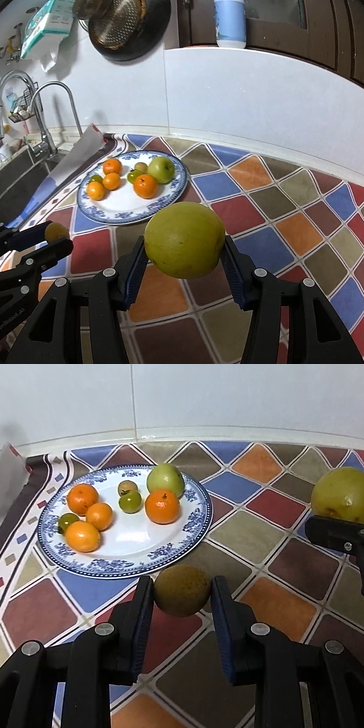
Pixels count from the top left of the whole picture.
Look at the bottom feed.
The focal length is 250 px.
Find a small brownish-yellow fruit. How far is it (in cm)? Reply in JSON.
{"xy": [182, 590], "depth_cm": 10.7}
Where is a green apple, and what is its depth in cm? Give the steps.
Location: (165, 479)
Opposite edges: (147, 476), (184, 483)
Apparent span = sqrt((184 - 147)^2 + (483 - 476)^2) = 38 px
True span: about 4.7 cm
Distance = focal length * true span / apparent span = 250 * 4.7 / 38 = 30.9 cm
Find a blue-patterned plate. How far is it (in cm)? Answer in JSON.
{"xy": [184, 548], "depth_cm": 24.8}
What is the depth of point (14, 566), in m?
0.237
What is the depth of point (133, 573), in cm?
22.4
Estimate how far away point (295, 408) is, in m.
0.387
